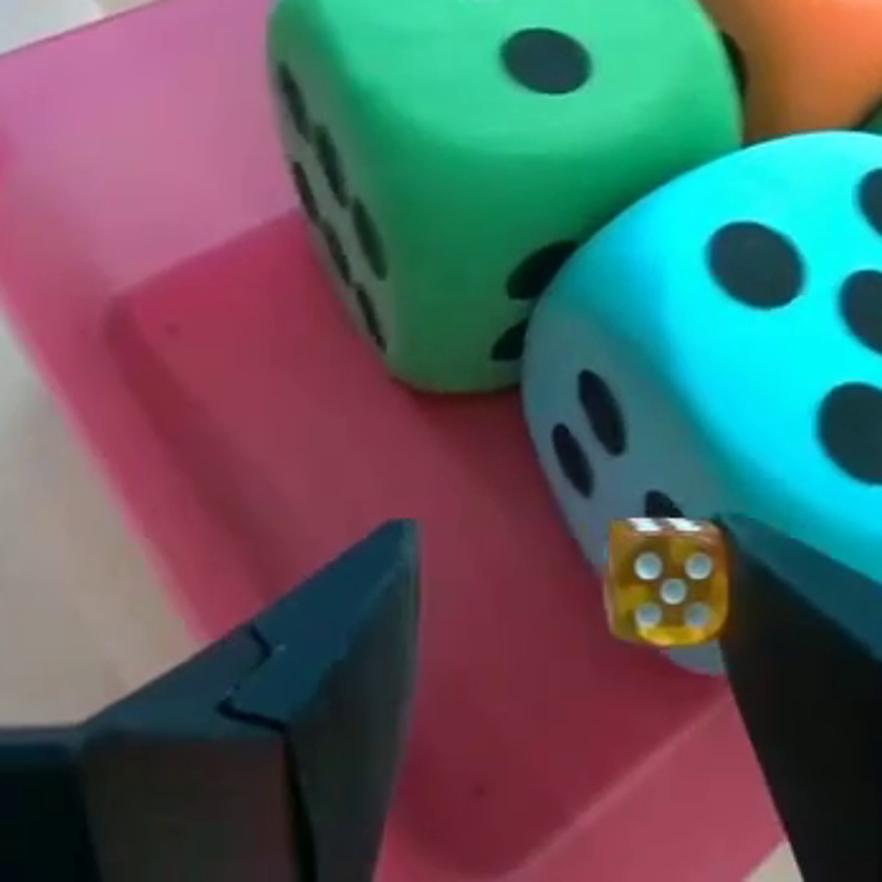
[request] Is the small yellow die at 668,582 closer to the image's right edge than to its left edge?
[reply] yes
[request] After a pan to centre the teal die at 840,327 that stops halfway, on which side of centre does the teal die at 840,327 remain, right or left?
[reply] right
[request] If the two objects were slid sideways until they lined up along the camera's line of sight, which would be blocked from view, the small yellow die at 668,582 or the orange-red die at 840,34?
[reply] the orange-red die
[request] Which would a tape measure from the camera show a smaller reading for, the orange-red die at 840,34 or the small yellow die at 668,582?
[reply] the small yellow die
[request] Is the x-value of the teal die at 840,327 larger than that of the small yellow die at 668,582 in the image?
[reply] yes
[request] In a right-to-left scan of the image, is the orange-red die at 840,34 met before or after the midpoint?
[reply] before
